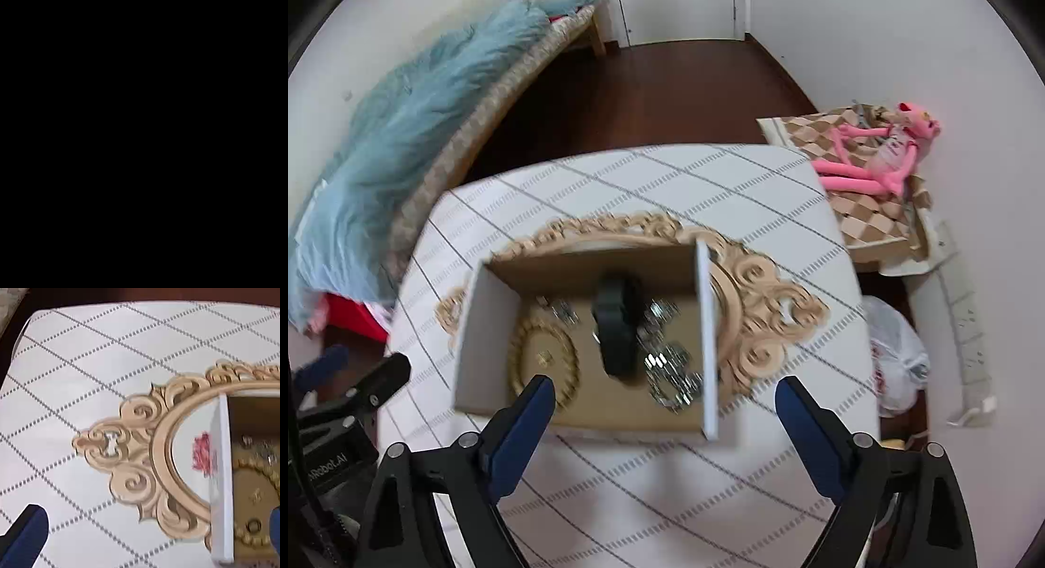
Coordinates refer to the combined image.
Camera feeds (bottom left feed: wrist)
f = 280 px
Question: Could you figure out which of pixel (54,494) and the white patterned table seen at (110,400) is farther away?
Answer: Ranking pixel (54,494) and the white patterned table seen at (110,400) by depth, the farther comes out as the white patterned table seen at (110,400).

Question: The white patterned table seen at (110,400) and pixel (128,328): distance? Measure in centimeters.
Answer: A straight line from the white patterned table seen at (110,400) to pixel (128,328) would be 10.9 centimeters long.

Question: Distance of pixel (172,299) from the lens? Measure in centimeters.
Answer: The range from the camera to pixel (172,299) is 102.3 centimeters.

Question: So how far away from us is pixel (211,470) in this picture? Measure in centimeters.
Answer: The camera is separated from pixel (211,470) by 23.8 centimeters.

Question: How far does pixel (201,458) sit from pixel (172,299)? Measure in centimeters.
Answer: The distance separating pixel (172,299) and pixel (201,458) is roughly 94.5 centimeters.

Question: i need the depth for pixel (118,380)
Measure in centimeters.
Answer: The camera is separated from pixel (118,380) by 30.2 centimeters.

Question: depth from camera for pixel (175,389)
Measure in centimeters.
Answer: Pixel (175,389) lies at roughly 29.1 centimeters from the camera.

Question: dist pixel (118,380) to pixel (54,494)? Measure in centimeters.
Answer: The straight-line distance between pixel (118,380) and pixel (54,494) is 13.9 centimeters.

